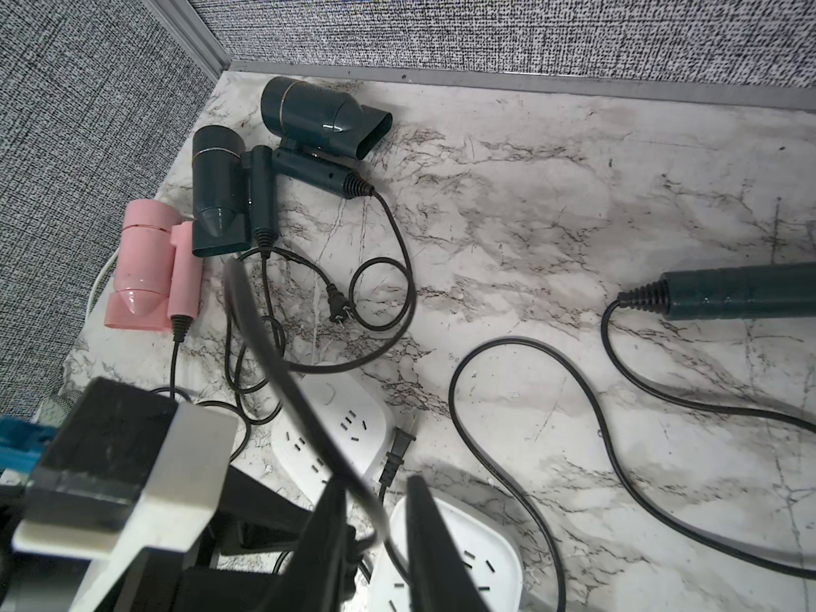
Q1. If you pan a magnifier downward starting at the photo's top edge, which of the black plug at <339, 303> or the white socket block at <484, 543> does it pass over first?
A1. the black plug

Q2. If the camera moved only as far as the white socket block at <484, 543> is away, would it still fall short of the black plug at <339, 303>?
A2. yes

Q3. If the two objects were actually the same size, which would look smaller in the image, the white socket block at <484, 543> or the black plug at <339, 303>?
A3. the black plug

